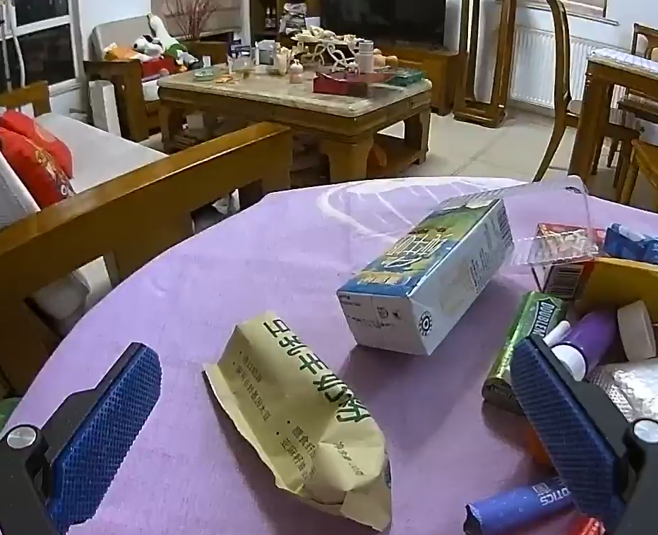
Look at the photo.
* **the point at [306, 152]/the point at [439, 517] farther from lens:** point at [306, 152]
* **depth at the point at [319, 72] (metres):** 1.96
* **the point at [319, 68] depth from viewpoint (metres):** 2.02
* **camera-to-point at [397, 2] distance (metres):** 2.98
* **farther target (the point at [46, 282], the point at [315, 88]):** point at [315, 88]
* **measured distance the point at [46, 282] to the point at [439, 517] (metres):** 0.89
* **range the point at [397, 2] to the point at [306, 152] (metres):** 1.91
